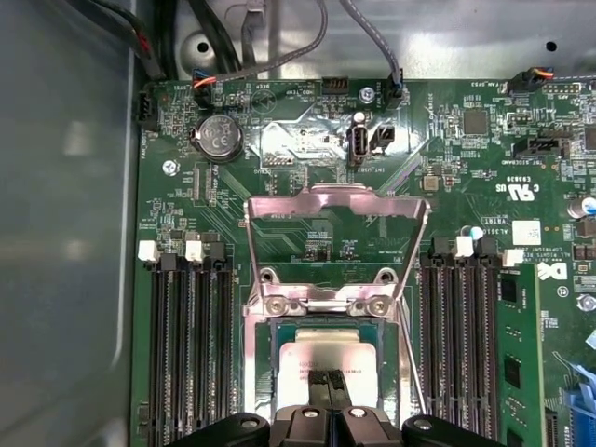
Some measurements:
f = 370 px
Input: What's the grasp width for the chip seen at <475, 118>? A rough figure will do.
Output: 1 cm
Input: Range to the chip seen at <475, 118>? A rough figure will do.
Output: 18 cm
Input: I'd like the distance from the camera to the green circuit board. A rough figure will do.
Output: 18 cm
